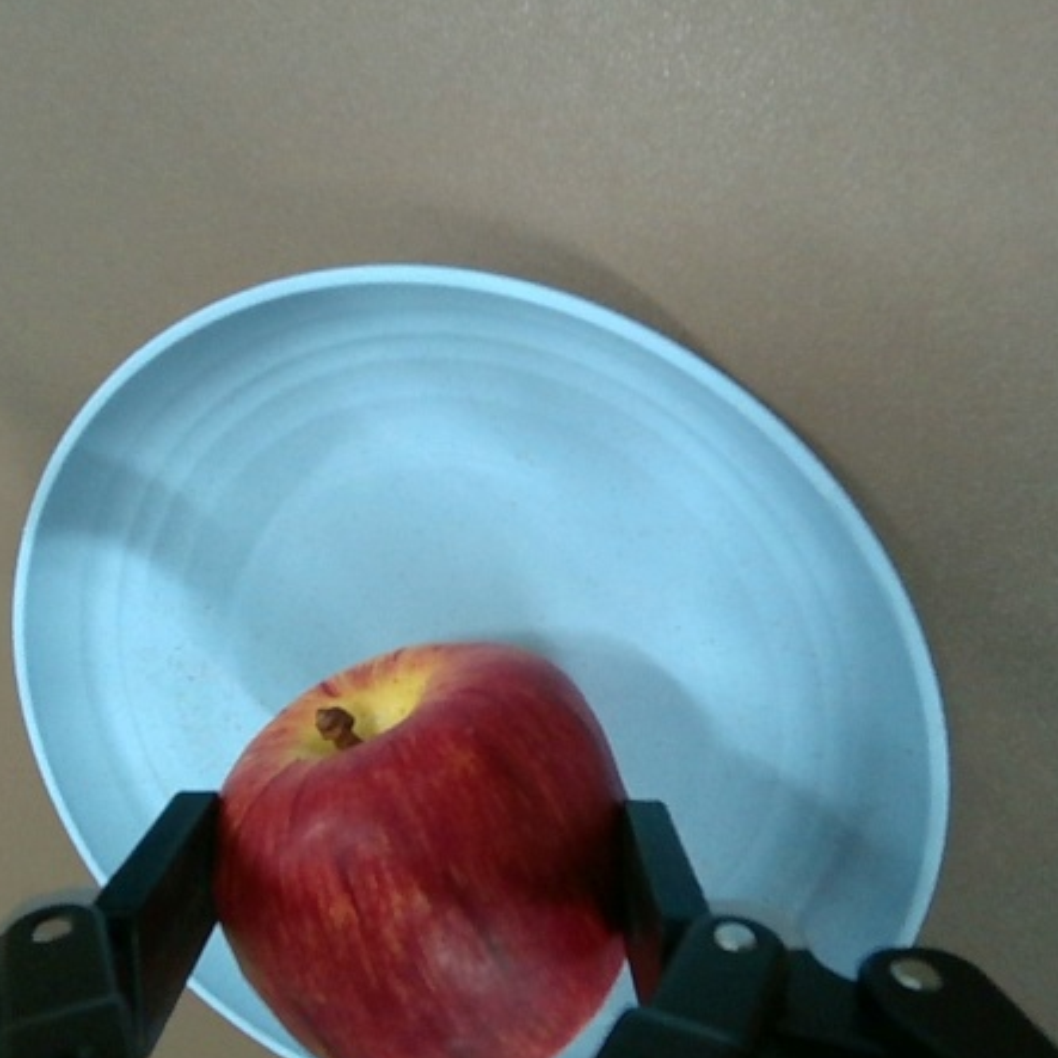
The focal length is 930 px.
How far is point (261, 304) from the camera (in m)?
0.173
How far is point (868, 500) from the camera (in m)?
0.174
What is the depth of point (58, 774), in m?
0.222
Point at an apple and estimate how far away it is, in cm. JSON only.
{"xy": [426, 860], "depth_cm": 12.4}
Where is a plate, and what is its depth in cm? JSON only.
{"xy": [471, 486], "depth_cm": 19.2}
